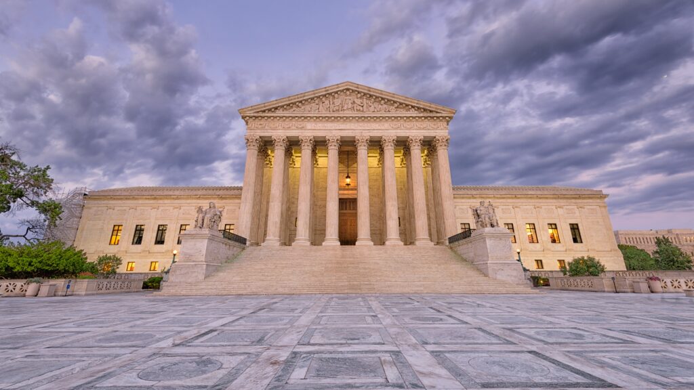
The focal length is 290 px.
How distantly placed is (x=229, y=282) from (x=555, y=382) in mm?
15508

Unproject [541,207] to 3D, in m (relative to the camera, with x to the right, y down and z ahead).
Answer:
(23.73, 1.53, 35.44)

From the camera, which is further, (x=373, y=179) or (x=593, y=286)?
(x=373, y=179)

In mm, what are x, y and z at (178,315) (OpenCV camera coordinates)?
(-4174, 2982, 7188)

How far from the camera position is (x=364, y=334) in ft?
15.2

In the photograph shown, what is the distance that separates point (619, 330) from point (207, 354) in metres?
6.49

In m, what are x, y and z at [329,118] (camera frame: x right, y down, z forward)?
(-1.70, -7.27, 27.42)

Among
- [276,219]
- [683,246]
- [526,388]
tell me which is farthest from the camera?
[683,246]

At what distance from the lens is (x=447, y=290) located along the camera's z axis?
46.8ft

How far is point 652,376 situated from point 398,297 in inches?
375

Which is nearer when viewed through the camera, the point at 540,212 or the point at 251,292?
the point at 251,292

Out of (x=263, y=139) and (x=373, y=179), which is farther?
(x=373, y=179)

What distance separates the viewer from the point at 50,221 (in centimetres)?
2259

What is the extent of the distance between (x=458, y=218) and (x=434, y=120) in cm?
1367

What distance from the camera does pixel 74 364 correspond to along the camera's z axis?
3188mm

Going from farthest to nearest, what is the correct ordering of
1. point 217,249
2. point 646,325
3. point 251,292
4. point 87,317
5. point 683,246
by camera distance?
point 683,246 → point 217,249 → point 251,292 → point 87,317 → point 646,325

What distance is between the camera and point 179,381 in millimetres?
2643

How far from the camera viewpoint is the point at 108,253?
1294 inches

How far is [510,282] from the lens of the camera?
16.0 metres

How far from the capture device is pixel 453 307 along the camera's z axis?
27.3 feet

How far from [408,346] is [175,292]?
14353 mm

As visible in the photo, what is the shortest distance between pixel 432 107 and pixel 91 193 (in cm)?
4143

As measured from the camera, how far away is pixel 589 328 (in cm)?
518
